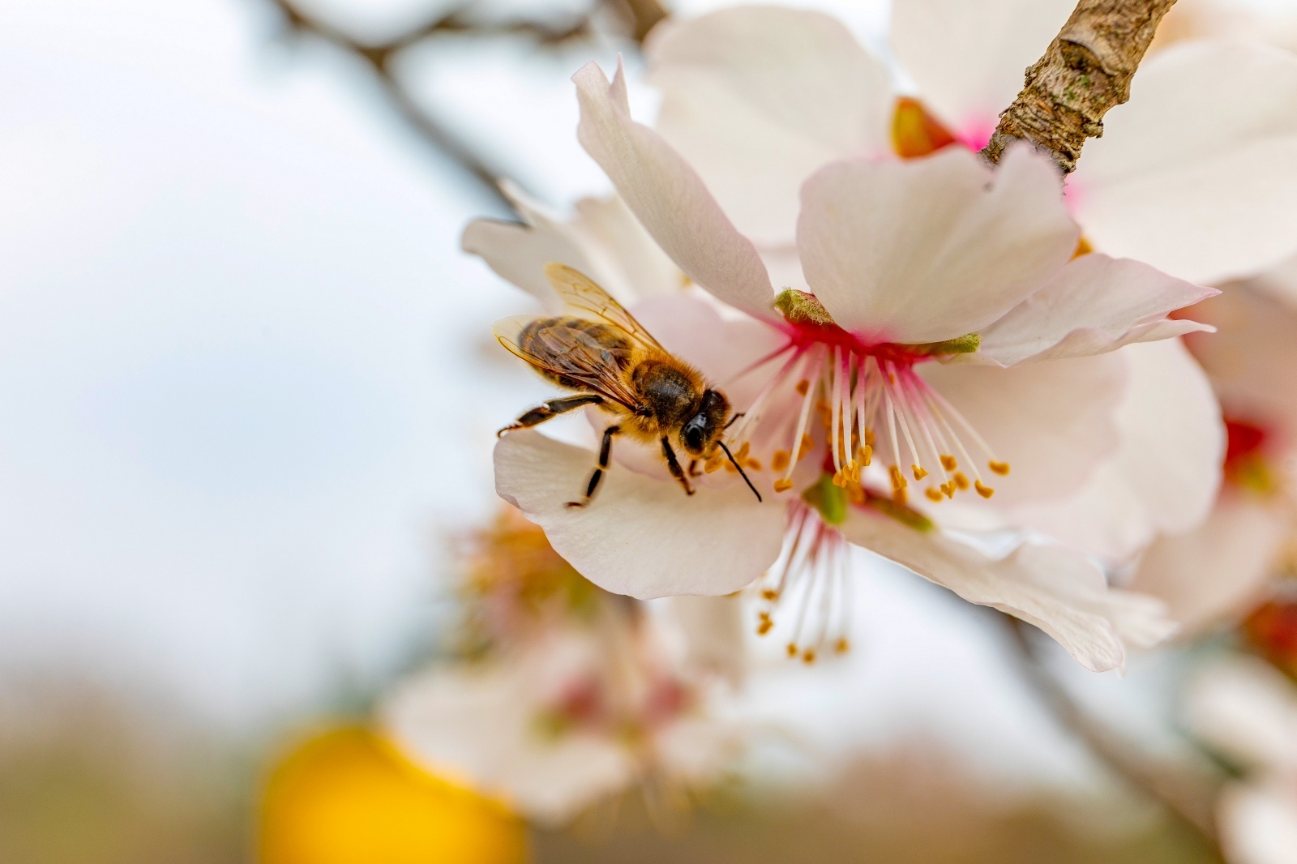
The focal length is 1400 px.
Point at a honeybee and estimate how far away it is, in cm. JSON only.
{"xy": [618, 378], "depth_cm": 7.4}
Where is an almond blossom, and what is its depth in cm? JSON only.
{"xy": [866, 375], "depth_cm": 6.8}
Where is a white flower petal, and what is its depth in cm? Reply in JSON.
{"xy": [1025, 588], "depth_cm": 6.4}
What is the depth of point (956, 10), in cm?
7.4
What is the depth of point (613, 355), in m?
0.074
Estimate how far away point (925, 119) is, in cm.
7.7
